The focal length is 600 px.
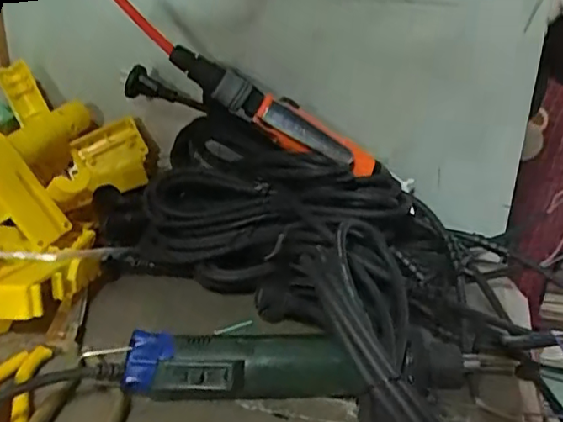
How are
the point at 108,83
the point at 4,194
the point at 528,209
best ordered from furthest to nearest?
the point at 528,209
the point at 108,83
the point at 4,194

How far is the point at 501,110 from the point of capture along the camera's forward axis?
0.70m

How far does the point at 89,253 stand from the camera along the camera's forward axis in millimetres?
506

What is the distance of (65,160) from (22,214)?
10.0cm

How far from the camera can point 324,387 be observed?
0.40 m

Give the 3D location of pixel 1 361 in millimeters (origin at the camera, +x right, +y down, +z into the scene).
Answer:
(-206, 111, 440)

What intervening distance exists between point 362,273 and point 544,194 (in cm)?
62.1

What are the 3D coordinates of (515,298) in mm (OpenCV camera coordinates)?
(230, 86, 590)

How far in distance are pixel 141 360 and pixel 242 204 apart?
176mm

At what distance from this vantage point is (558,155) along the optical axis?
2.962 ft

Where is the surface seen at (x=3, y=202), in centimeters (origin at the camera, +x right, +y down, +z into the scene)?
(-24.4, -0.8, 52.6)

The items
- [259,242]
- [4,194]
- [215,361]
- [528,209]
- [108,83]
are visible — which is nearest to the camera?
[215,361]

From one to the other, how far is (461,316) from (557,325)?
72.7 centimetres

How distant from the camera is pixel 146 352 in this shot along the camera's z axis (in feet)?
1.24

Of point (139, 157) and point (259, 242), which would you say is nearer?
point (259, 242)

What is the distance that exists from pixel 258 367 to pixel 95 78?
1.273 ft

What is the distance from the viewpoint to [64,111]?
2.018ft

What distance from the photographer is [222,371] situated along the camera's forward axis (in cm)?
37.8

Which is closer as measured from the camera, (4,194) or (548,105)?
(4,194)

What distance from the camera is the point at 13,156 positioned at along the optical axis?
0.55 meters

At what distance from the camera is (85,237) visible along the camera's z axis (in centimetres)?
56.7

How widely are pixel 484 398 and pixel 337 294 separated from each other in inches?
5.33
